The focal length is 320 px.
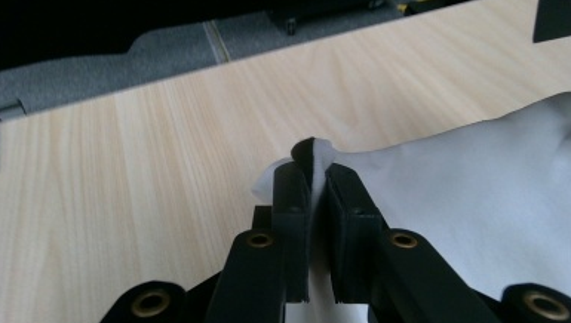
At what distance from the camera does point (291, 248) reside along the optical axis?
0.075 m

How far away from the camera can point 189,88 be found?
0.691 feet

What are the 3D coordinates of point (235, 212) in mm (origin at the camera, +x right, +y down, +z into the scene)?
(-25, 26, 161)

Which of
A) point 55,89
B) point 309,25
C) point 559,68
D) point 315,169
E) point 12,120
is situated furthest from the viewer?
point 309,25

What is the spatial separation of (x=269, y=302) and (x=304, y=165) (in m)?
0.056

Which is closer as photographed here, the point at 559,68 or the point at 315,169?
the point at 315,169

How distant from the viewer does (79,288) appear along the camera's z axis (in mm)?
140

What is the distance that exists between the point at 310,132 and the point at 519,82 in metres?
0.148

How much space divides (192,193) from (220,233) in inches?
1.09

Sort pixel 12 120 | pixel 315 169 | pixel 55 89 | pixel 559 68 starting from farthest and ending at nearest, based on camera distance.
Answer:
pixel 55 89
pixel 559 68
pixel 12 120
pixel 315 169

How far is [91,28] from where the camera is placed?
0.985 meters

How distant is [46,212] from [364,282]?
6.42 inches

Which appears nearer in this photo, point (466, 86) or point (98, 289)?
point (98, 289)

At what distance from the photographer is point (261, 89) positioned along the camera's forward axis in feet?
0.689

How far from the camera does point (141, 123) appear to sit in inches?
7.61

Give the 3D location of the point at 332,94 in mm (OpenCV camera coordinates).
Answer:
(30, -43, 208)

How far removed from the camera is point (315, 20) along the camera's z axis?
1.343 m

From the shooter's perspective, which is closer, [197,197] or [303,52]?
[197,197]

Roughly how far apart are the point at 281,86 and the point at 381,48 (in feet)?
0.273

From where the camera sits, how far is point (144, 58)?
3.802 ft

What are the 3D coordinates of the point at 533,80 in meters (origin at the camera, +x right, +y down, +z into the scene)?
(0.166, -0.054, 0.217)

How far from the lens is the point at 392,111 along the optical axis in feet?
0.657
